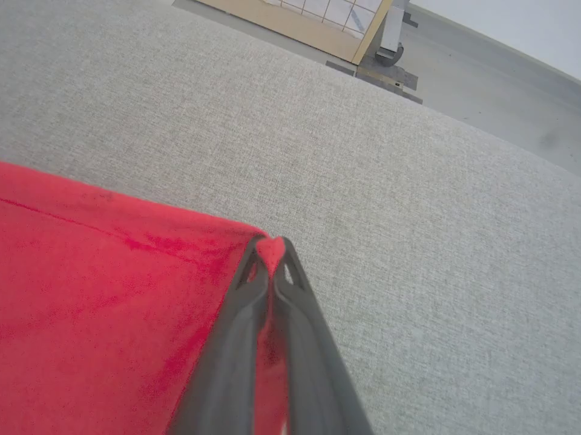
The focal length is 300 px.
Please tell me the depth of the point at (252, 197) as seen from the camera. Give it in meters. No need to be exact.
0.17
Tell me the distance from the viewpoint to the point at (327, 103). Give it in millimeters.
214
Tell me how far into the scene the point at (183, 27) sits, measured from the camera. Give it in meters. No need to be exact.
0.21
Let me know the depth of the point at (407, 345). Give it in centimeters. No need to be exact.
17
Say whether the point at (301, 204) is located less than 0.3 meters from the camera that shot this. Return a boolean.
True
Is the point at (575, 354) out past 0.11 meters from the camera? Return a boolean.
True
